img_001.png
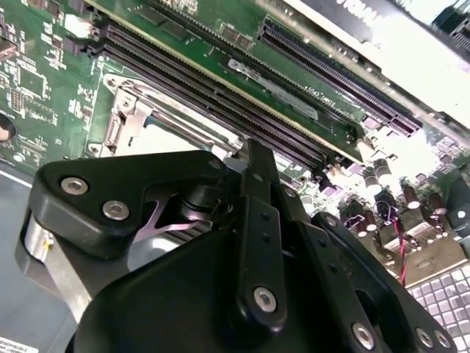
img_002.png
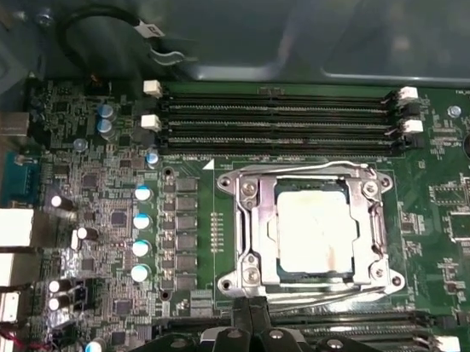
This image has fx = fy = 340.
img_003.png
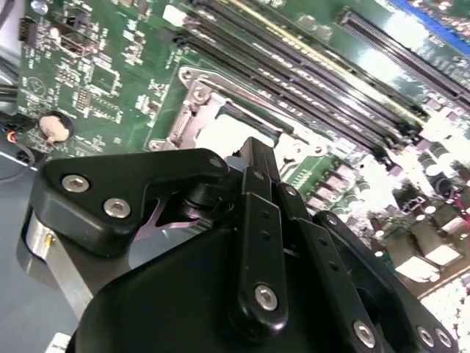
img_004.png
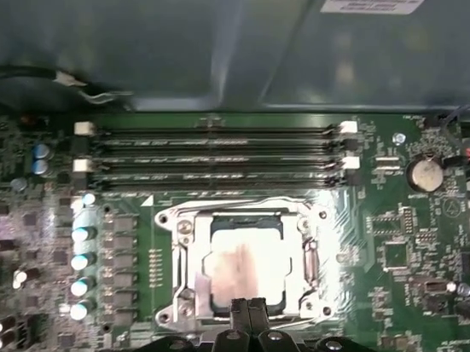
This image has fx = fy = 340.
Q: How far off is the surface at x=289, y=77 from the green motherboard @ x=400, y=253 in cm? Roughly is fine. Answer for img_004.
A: 13 cm.
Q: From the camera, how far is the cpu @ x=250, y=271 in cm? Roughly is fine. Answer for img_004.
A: 19 cm.
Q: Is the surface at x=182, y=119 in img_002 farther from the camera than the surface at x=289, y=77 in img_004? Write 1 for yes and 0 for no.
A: 1
